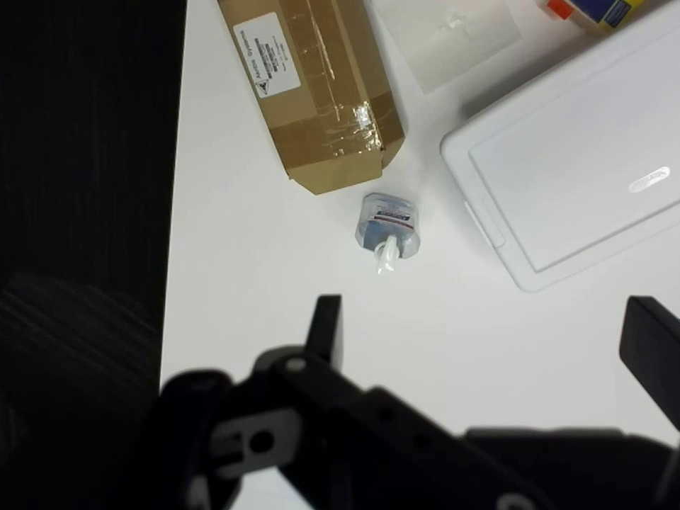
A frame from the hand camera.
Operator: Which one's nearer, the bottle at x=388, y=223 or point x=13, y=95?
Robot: It looks like the bottle at x=388, y=223 is nearer.
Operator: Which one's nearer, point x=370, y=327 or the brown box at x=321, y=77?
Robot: It looks like the brown box at x=321, y=77 is nearer.
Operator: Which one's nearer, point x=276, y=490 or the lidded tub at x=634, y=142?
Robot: It looks like the lidded tub at x=634, y=142 is nearer.
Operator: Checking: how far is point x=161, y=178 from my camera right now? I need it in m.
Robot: Point x=161, y=178 sits about 1.498 m away.
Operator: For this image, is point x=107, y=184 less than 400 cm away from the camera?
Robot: yes
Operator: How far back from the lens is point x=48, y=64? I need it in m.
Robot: 1.405 m from the camera.
